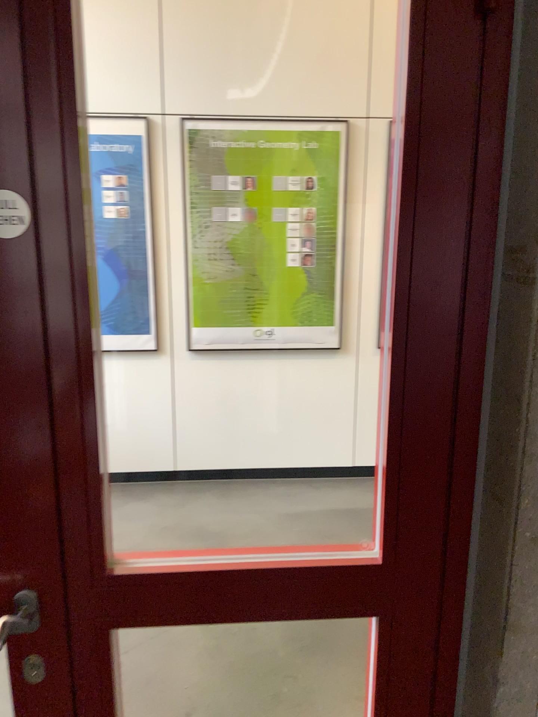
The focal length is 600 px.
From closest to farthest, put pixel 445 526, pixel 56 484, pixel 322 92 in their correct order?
pixel 56 484
pixel 445 526
pixel 322 92

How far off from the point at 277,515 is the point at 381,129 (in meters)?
2.23

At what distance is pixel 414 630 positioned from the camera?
0.92 metres

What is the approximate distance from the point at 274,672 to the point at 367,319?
212 cm

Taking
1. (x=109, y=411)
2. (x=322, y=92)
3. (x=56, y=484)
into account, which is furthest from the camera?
(x=109, y=411)

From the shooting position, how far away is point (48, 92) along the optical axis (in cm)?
72

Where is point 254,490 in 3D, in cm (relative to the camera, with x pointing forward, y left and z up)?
(361, 8, -84)

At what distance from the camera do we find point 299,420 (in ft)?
12.2

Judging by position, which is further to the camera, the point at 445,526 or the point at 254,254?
the point at 254,254

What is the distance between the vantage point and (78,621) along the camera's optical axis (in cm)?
88

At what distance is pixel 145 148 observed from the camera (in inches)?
128

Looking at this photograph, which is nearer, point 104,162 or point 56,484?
point 56,484

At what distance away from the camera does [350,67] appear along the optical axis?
3271 millimetres

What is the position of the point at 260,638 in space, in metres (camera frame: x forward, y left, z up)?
(2.29, 0.03, -1.11)

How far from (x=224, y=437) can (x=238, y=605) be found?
2.81 m

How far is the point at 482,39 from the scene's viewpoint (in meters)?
0.75

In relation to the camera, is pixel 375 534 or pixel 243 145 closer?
pixel 375 534

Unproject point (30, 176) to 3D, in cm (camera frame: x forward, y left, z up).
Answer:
(75, 30, 22)

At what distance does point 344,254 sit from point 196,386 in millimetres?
1160

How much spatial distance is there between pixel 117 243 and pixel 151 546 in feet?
5.60

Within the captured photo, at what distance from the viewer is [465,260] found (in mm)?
804

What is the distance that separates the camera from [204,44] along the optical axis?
3201 millimetres

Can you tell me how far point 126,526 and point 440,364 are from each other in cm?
268
